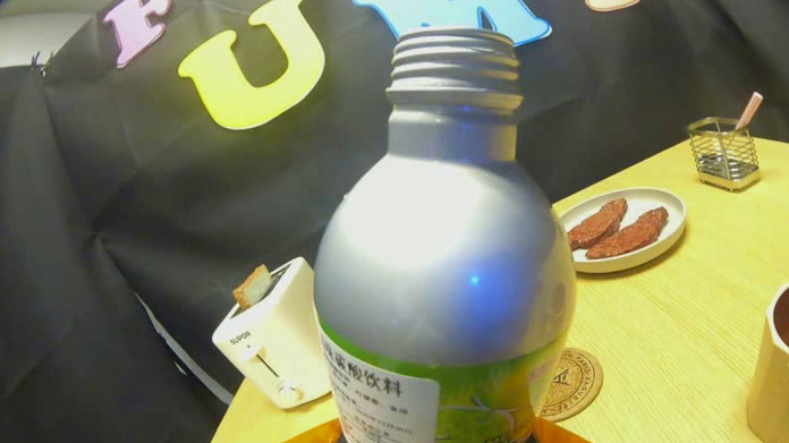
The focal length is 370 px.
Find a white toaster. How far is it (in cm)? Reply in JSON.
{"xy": [273, 338], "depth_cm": 39.7}
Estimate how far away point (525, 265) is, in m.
0.072
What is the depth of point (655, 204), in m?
0.491
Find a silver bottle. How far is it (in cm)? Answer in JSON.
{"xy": [443, 281], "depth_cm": 6.8}
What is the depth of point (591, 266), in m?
0.428
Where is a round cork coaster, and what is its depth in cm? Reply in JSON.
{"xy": [574, 383], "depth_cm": 30.5}
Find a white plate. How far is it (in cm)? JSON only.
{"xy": [676, 210], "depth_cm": 43.6}
